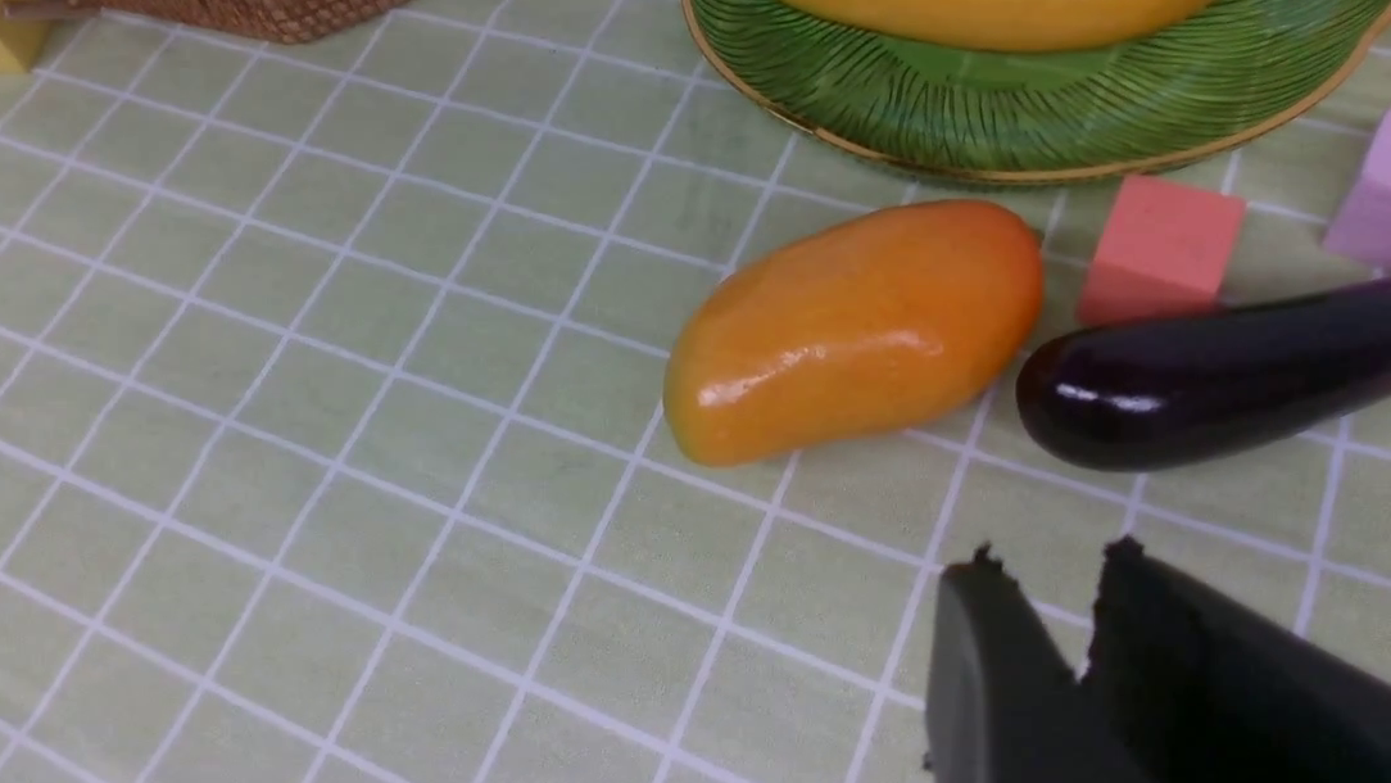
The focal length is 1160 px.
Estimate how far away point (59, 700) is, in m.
0.38
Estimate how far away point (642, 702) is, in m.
0.34
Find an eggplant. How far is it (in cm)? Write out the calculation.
Pixel: (1165, 393)
Endpoints: (1199, 316), (1222, 454)
Size in pixels = √((1222 - 1199)² + (454 - 316)²) = 140 px
Real size ≈ 3.8 cm
Depth = focal length × real size / size in pixels = 1160 × 3.8 / 140 = 31.5 cm
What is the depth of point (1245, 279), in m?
0.37
